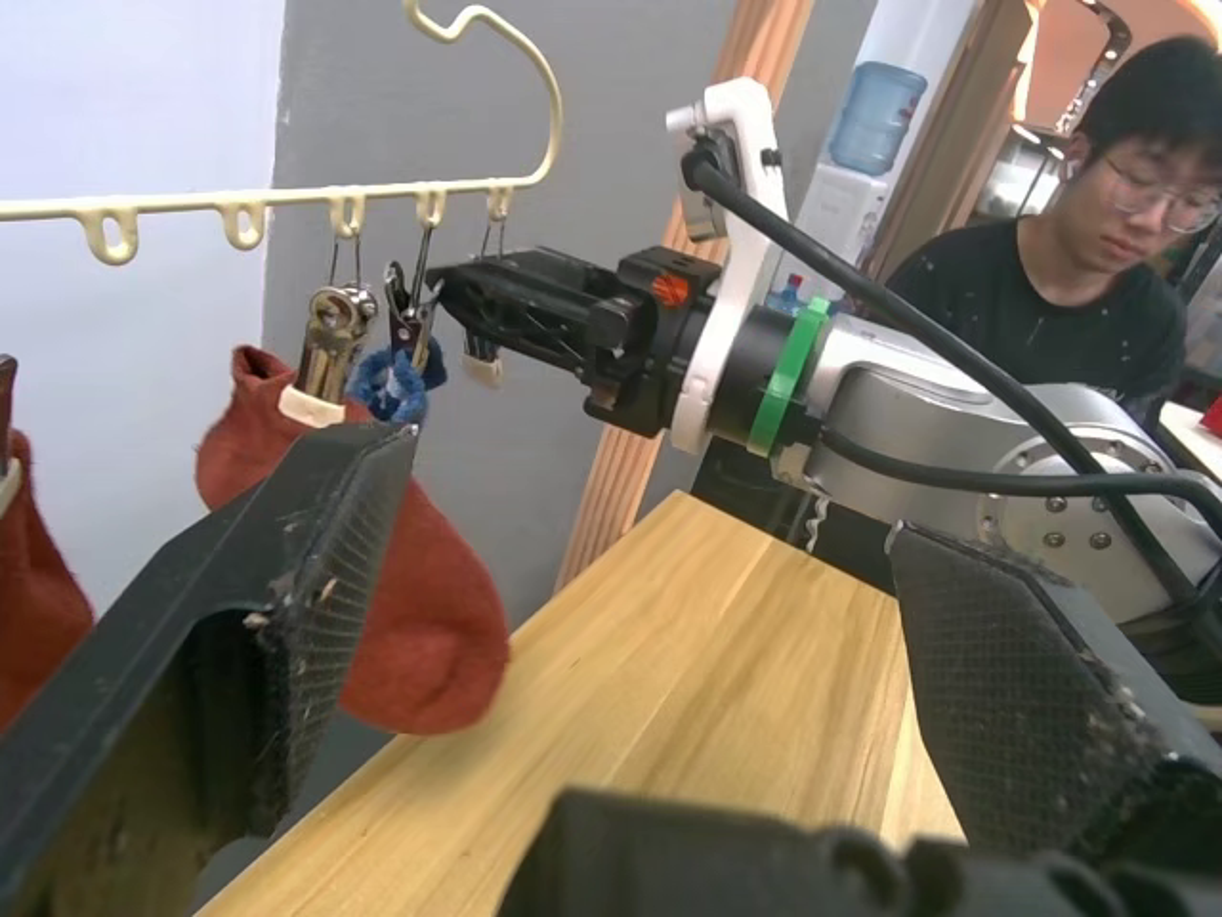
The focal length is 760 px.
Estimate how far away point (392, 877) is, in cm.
31.7
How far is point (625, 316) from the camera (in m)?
0.23
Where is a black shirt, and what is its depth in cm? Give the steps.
Position in the image: (1117, 344)
Opposite edges: (905, 263), (1183, 358)
Span in pixels = √((1183 − 905)² + (358 − 263)²) = 294 px
Actual span ≈ 35.1 cm
Depth = focal length × actual span / span in pixels = 760 × 35.1 / 294 = 90.7 cm
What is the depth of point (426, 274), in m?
0.25
